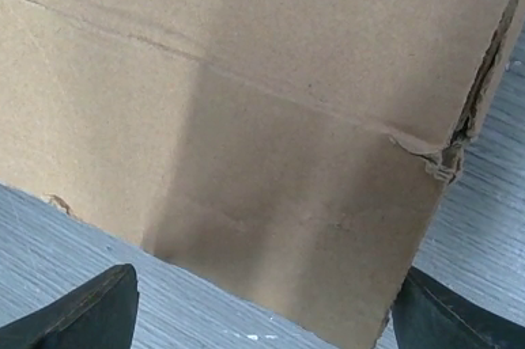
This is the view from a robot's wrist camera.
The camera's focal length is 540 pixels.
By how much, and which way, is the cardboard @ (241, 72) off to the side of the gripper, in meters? left 0.003 m
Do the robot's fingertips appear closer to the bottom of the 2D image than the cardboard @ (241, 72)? yes
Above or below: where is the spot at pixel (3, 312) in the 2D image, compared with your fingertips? below
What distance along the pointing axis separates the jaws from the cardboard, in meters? 0.019 m
